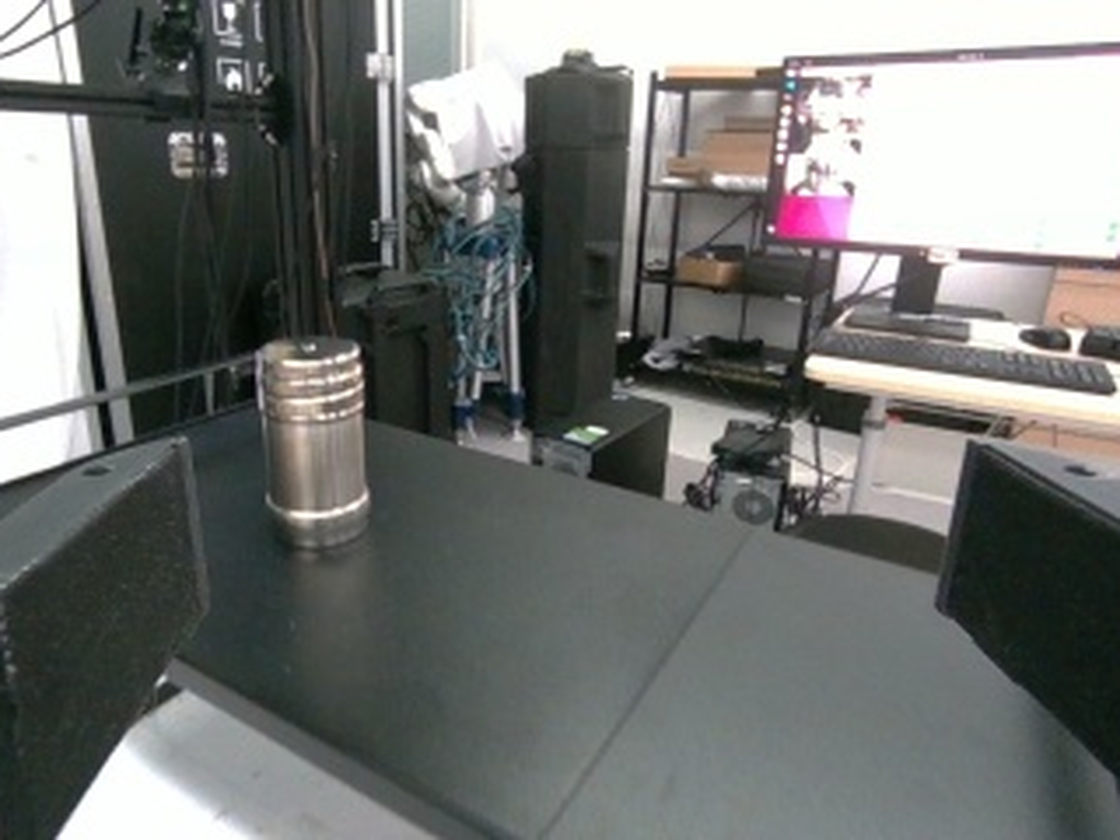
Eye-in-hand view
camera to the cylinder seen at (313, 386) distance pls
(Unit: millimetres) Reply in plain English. The estimated depth of the cylinder seen at (313, 386) from the camera is 285 millimetres.
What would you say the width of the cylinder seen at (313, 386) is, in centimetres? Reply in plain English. The breadth of the cylinder seen at (313, 386) is about 3.8 centimetres.
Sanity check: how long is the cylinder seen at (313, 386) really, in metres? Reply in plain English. Tip to tip, the cylinder seen at (313, 386) measures about 0.083 metres.
